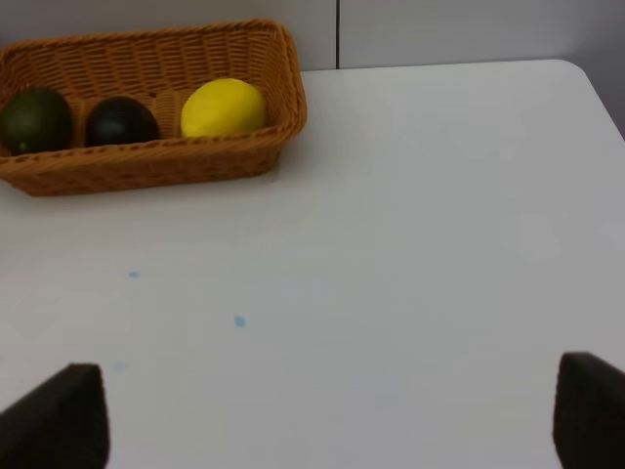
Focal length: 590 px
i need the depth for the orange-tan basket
Depth: 62.2 cm.
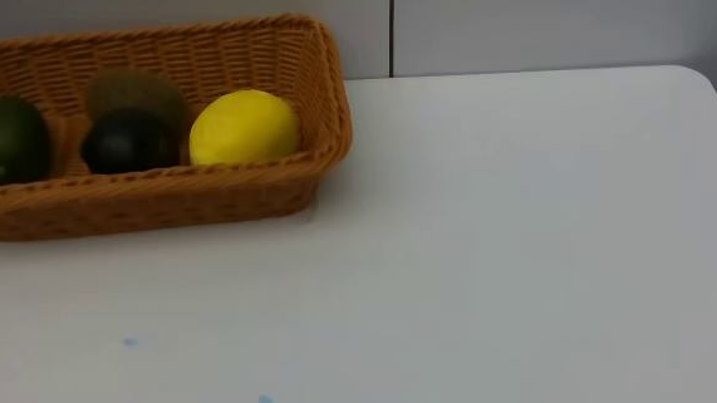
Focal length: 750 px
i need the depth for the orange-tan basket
Depth: 62.4 cm.
